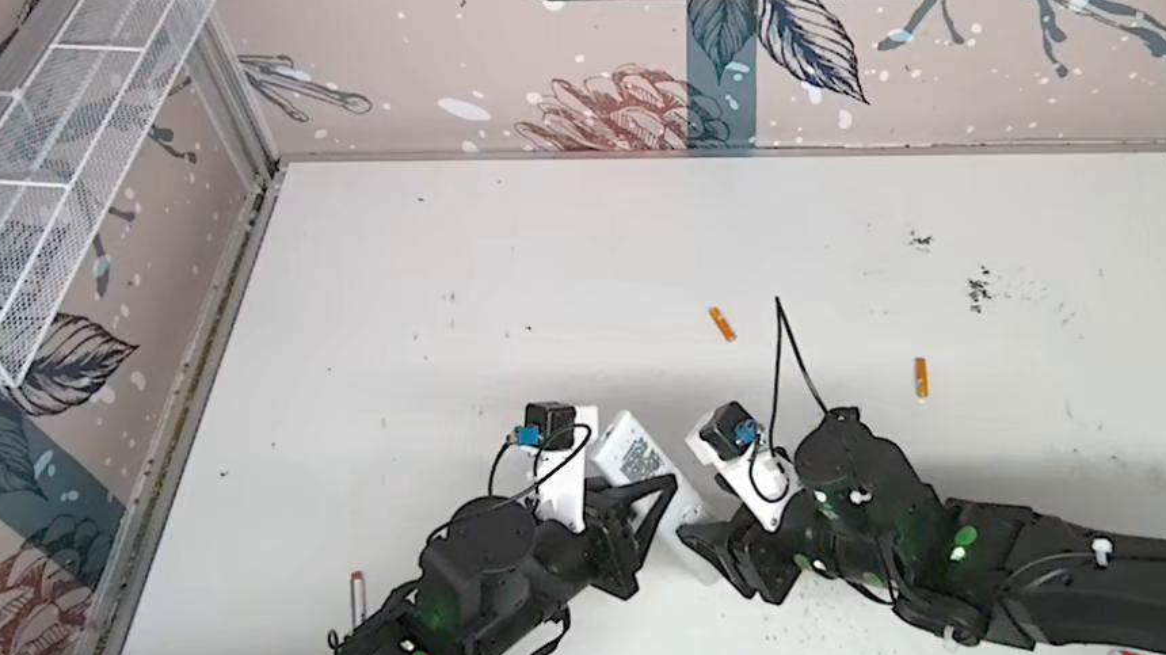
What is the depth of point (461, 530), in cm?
63.2
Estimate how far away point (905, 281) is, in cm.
111.5
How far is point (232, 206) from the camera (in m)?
1.27
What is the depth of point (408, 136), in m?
1.28
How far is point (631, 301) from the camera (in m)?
1.10
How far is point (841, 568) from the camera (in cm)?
69.0
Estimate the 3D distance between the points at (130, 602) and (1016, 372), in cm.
89.0
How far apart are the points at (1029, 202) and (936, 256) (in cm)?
15.1
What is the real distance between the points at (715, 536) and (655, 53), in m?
0.65
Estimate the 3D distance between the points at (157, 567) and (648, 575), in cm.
46.1
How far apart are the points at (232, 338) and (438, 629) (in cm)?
58.7
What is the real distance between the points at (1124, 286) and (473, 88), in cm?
80.6
